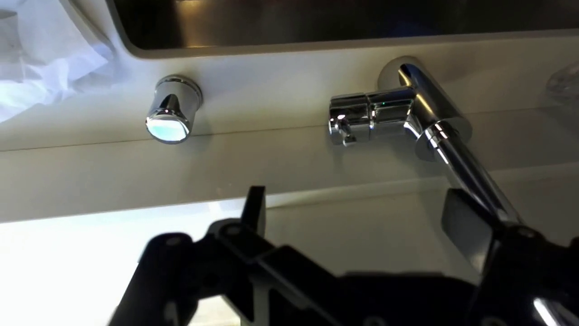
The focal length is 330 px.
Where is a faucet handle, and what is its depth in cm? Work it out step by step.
Position in the image: (348, 120)
Edge pixels: (347, 94), (350, 144)
Span in the image = sqrt((350 - 347)^2 + (144 - 94)^2) = 50 px
True span: about 4.8 cm
Depth = focal length * true span / span in the image = 330 * 4.8 / 50 = 31.7 cm
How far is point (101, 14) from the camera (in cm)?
28.2
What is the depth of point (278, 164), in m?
0.360
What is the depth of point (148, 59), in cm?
31.8
